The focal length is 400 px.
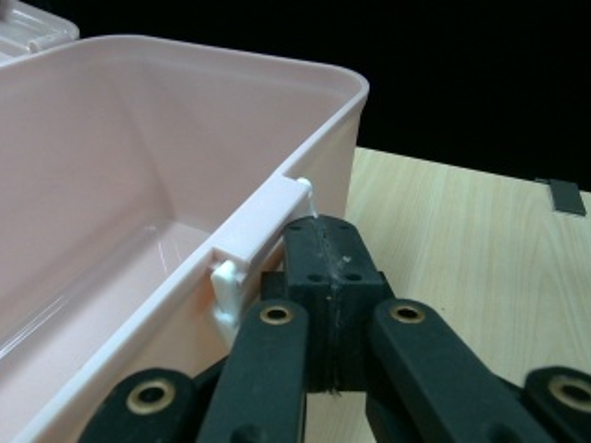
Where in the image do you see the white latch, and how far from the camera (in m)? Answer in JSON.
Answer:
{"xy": [257, 244], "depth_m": 0.076}

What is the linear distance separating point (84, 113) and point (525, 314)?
10.90 inches

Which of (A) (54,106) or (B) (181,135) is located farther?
(B) (181,135)

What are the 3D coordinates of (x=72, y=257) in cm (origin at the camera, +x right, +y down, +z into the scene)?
(-13.4, 2.2, 23.6)

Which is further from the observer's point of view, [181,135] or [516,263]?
[516,263]

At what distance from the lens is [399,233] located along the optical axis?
0.29 meters

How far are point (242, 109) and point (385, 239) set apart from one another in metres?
0.14

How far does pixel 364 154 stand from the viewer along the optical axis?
376mm

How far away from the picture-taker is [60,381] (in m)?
0.19

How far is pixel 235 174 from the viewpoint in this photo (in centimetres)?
23.8

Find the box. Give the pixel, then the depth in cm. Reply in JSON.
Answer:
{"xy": [78, 231], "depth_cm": 23.6}

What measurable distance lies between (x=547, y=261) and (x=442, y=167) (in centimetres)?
12.2

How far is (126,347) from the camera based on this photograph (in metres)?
0.06

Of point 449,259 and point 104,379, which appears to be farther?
point 449,259

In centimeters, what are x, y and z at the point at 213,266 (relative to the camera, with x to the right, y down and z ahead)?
(-1.6, 0.9, 7.6)

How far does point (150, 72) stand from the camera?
0.727 feet

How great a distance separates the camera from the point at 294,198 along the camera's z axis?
0.09 m

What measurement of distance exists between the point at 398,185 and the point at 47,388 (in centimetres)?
27.6

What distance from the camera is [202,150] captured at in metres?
0.24
